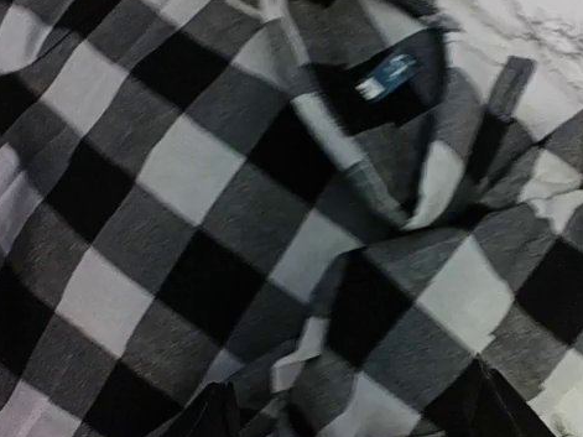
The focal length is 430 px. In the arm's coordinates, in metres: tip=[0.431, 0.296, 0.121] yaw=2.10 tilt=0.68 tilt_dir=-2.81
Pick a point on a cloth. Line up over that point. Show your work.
Cloth: at (191, 209)
Going straight down, the gripper lands at: (312, 351)
Error right in the image ≈ -0.055 m
Error up in the image ≈ 0.062 m
Image right, in the arm's axes = (cos(yaw), sin(yaw)) = (cos(2.10), sin(2.10)) = (-0.505, 0.863)
Image up, in the arm's axes = (-sin(yaw), cos(yaw)) = (-0.863, -0.505)
Move = error right * image right + error up * image up = -0.055 * (-0.505, 0.863) + 0.062 * (-0.863, -0.505) = (-0.026, -0.079) m
New position = tip + move = (0.431, 0.296) + (-0.026, -0.079) = (0.405, 0.217) m
Length of the move = sqrt((-0.026)^2 + (-0.079)^2) = 0.083 m
Lined up before the move (within 0.02 m)? 0.083 >= 0.02, so no
